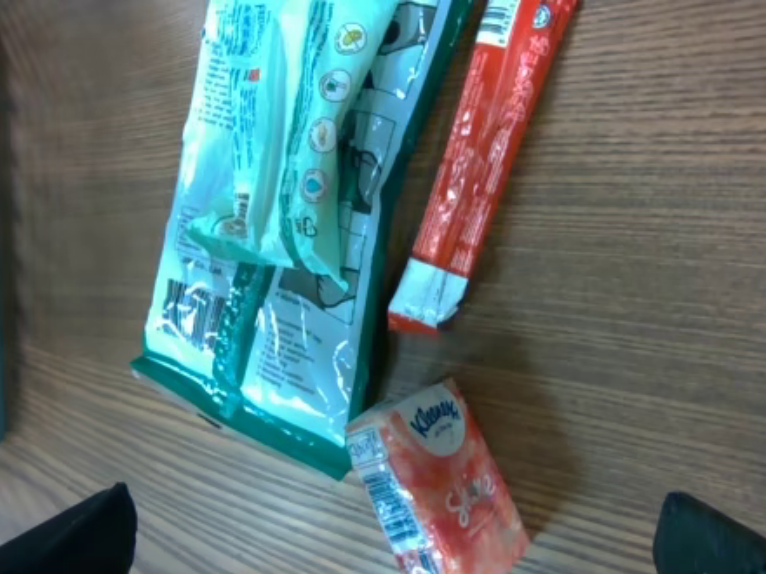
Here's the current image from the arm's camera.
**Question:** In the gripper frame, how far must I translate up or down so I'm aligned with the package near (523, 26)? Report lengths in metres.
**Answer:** up: 0.080

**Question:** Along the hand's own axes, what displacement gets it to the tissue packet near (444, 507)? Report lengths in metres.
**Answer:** right: 0.016, down: 0.068, forward: 0.074

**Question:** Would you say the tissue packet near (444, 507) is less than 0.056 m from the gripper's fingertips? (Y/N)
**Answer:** N

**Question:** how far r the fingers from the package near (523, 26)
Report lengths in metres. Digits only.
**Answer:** 0.176

